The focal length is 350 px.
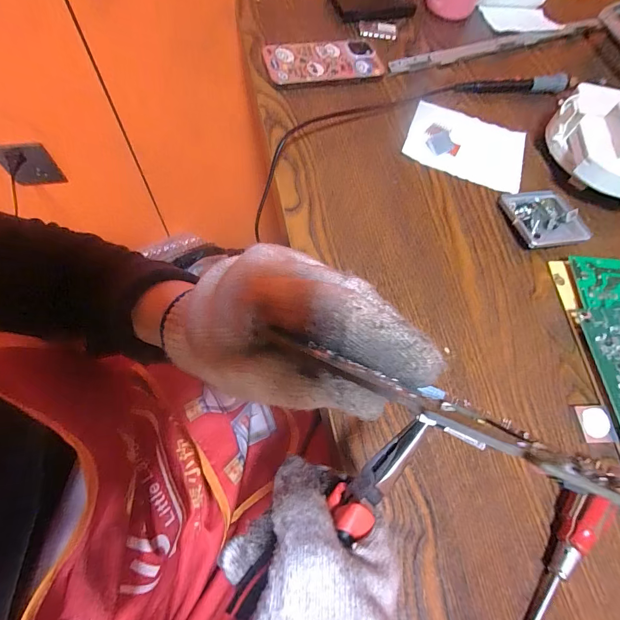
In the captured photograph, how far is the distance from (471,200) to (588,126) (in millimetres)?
124

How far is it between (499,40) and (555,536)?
0.552 metres

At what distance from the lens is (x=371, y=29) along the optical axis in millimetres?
446

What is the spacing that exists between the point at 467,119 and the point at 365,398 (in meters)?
0.407

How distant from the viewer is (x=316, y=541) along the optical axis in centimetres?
14.4

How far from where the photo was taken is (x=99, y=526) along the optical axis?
0.623ft

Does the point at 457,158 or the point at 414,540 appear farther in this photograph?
the point at 457,158

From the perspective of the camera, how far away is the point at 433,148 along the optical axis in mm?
379

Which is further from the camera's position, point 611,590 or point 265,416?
point 265,416

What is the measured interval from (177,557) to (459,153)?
0.498 meters

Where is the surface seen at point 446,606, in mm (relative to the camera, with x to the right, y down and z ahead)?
(88, 191, 224)

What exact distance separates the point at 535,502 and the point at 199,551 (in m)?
0.290

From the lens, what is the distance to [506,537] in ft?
0.791

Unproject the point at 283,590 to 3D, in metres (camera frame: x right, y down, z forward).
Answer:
(-0.010, 0.107, 0.132)

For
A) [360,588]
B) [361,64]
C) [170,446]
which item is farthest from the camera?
[361,64]

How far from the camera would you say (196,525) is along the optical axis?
34.5cm

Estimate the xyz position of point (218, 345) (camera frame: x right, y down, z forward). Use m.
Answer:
(-0.039, 0.015, 0.149)

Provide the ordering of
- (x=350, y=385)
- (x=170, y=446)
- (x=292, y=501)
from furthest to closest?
(x=170, y=446)
(x=292, y=501)
(x=350, y=385)

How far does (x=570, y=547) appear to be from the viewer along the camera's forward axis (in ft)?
0.756

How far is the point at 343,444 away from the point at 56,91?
746 mm

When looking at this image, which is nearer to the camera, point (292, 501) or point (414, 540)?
point (292, 501)

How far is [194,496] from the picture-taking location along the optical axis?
351 millimetres

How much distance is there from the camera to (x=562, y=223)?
34.6cm
